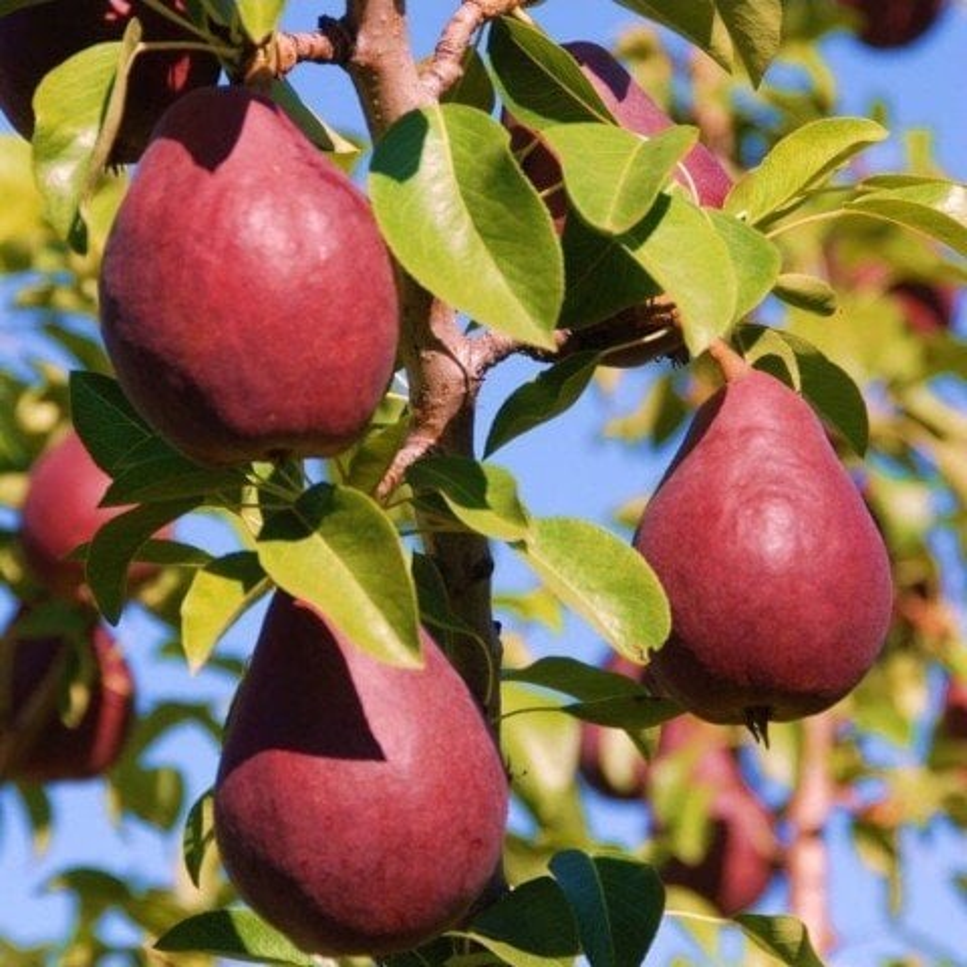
Is the pear at <764, 561>'s width under 1 in? Write 1 for yes and 0 for no.
0
how long the pear at <764, 561> is, in inches?
3.9
Could you tell me how long the green leaf at <468, 220> is in the real world, in inches?
2.7
